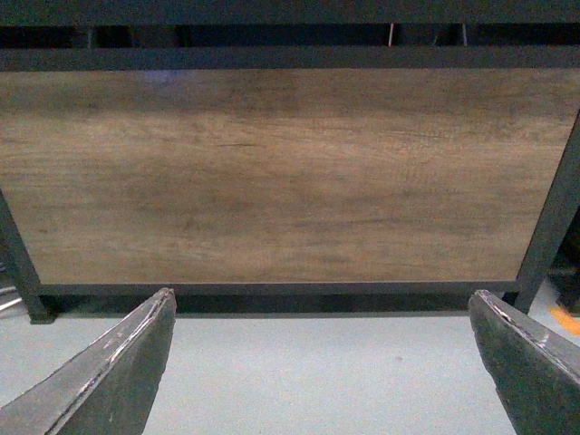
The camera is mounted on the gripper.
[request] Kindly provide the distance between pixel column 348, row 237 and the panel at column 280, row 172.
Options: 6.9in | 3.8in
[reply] 6.9in
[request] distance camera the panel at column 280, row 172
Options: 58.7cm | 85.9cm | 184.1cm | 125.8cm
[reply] 58.7cm
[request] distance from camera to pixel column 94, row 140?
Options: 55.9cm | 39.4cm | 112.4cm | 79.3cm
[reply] 55.9cm
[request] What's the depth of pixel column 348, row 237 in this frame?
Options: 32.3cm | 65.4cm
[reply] 65.4cm
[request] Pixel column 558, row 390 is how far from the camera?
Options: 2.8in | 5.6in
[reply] 2.8in
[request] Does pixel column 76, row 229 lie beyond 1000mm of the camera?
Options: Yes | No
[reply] No
